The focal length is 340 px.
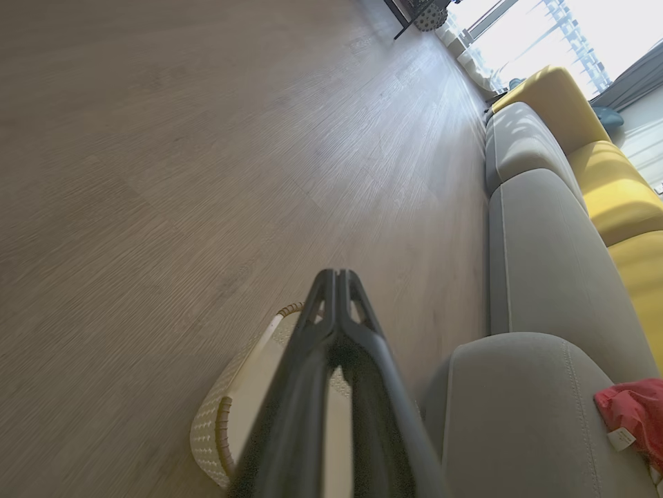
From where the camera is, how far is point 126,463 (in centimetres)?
39.9

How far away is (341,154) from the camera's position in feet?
3.344

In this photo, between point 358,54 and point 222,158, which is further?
point 358,54

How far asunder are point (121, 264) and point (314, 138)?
63.6cm

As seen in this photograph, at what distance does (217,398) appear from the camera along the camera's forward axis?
0.400m

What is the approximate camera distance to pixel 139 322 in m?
0.474

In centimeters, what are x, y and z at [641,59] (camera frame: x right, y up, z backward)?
(287.5, 175.2, -280.6)

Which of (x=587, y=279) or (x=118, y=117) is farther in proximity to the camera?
(x=587, y=279)

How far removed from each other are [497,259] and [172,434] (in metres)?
1.222

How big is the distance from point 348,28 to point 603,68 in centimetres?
299.5

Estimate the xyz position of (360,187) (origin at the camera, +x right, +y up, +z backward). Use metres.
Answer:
(0.085, 0.185, -1.004)

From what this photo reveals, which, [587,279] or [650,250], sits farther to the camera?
[650,250]

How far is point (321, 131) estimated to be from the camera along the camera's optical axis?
100.2 cm

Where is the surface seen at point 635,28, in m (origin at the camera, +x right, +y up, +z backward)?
(2.778, 2.019, -2.745)

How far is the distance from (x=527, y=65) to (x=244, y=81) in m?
3.512

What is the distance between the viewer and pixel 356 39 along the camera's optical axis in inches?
62.67

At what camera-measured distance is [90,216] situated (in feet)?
1.612

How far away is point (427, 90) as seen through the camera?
2.024m

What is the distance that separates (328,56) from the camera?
1.279 m

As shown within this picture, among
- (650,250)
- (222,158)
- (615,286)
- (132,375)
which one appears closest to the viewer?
(132,375)

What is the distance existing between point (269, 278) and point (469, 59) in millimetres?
3592

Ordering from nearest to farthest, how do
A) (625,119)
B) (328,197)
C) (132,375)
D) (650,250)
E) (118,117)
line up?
(132,375), (118,117), (328,197), (650,250), (625,119)

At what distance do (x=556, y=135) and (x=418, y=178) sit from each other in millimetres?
1938
